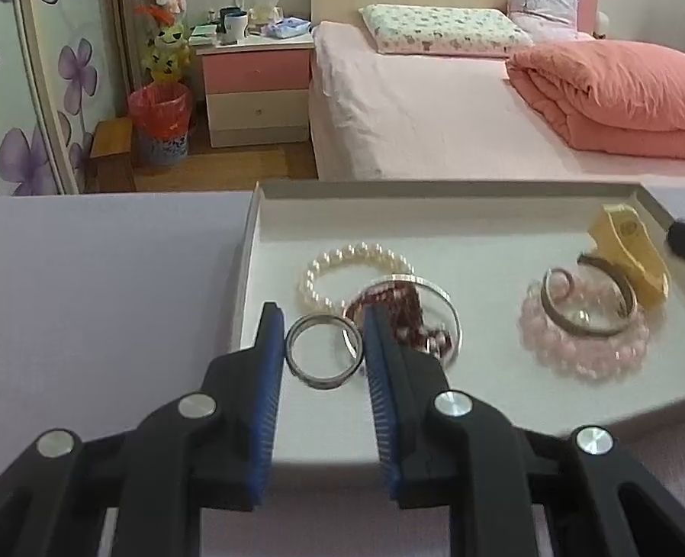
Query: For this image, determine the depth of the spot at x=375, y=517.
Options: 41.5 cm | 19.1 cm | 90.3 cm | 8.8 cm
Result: 19.1 cm
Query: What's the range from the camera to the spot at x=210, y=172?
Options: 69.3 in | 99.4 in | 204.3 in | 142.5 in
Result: 69.3 in
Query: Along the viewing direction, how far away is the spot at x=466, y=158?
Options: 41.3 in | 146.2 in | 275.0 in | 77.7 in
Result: 41.3 in
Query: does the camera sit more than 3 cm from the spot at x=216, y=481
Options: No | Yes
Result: Yes
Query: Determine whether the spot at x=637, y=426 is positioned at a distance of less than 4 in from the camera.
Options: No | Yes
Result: No
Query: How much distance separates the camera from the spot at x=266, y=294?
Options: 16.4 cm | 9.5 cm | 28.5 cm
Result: 28.5 cm
